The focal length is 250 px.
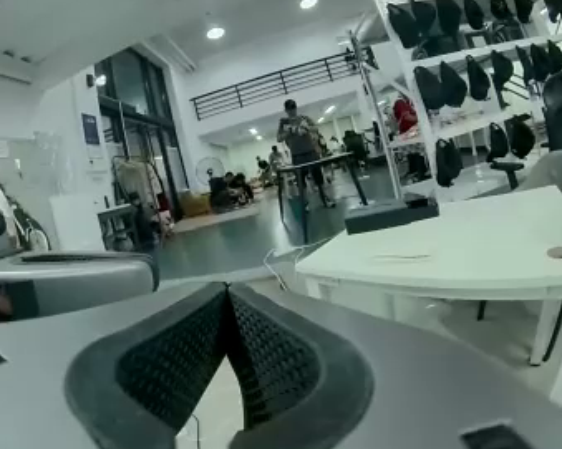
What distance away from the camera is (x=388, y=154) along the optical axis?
6.141 ft

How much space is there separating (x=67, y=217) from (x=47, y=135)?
925mm

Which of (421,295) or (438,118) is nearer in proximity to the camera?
(421,295)

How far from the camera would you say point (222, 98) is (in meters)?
5.865

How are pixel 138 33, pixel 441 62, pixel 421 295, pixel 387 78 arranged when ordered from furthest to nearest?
pixel 138 33, pixel 387 78, pixel 441 62, pixel 421 295

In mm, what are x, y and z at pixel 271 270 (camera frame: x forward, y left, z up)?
(2116, 76, -381)

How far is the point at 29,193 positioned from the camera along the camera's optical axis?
5.066ft

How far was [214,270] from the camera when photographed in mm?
2362

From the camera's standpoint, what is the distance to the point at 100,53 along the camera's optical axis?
5.747 feet

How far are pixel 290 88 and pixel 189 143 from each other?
3.053 metres

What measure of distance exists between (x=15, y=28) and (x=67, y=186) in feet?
5.627

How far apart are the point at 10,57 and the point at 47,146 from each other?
1.105 m

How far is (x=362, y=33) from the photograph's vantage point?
5.095 feet

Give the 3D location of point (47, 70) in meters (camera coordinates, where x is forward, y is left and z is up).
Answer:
(1.642, 2.525, 1.563)

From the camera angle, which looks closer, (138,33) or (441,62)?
(441,62)

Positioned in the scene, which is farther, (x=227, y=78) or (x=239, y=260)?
(x=227, y=78)

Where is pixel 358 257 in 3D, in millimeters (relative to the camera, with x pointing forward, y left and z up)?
(821, -245, -108)

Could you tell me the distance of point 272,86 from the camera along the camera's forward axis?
232.15 inches

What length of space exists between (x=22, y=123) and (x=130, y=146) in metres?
2.515

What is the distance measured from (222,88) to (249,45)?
1434mm

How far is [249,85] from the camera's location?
582.9 cm

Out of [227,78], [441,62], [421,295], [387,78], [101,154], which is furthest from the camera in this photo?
[227,78]

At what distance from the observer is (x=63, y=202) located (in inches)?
73.43
